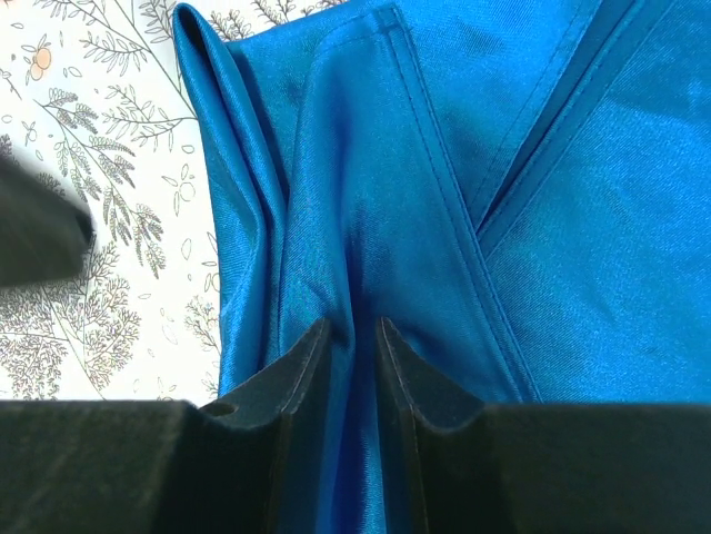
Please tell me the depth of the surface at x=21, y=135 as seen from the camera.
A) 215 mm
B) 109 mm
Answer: A) 215 mm
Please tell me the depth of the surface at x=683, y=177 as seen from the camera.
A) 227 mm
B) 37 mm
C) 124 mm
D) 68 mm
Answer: C) 124 mm
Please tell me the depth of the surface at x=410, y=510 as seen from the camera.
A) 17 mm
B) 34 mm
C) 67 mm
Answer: C) 67 mm
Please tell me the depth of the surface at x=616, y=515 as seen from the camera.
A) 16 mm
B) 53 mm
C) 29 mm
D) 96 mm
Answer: C) 29 mm
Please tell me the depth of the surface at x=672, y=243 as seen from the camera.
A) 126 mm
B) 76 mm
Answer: A) 126 mm
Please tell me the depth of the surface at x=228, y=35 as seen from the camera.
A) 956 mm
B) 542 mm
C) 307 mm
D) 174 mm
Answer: D) 174 mm
